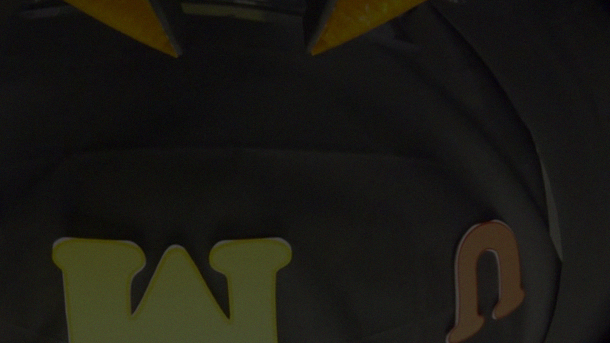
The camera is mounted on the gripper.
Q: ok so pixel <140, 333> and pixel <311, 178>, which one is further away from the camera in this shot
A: pixel <311, 178>
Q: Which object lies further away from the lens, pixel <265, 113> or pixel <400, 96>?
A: pixel <400, 96>
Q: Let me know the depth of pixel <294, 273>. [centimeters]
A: 38.5
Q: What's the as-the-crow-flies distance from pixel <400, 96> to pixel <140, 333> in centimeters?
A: 73.5
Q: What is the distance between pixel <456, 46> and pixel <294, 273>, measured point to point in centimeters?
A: 97.8
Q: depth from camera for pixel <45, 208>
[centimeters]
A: 30.0
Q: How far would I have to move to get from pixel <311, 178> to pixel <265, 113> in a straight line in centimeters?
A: 15.7
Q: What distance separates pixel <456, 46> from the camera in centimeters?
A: 81.1
